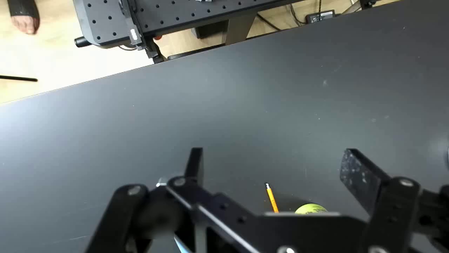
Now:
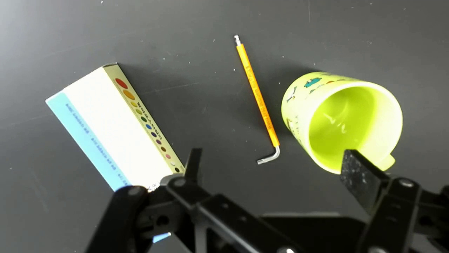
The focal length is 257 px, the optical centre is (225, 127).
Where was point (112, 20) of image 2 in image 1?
hidden
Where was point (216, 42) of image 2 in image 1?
[255, 185]
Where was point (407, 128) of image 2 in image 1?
hidden
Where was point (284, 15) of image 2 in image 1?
[292, 173]
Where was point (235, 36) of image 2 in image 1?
[266, 183]
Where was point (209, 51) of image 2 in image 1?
[251, 190]
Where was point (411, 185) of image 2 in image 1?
on the gripper
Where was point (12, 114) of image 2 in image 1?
hidden
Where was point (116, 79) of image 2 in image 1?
hidden
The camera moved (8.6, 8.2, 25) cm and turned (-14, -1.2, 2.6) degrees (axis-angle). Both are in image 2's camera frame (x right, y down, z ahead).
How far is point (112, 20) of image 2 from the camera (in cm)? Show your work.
Same point in image 1: hidden, so can't triangulate
Depth by eye ~ 28.2 cm
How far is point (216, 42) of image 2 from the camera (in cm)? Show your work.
Same point in image 1: (255, 185)
Lens distortion: small
Corrected for the turn = (255, 185) rotated by (14, 1.2, -2.6) degrees = (261, 120)
Disparity in y = 120 - 42 = 78 px
Pixels from centre = 120 - 127 = -7 px
Depth = (focal length * move down - pixels from centre * move ahead) / disparity = (257 * 8.2 - (-7) * 25) / 78 = (2107.4 - (-175)) / 78 = 2282.4 / 78 = 29.3 cm
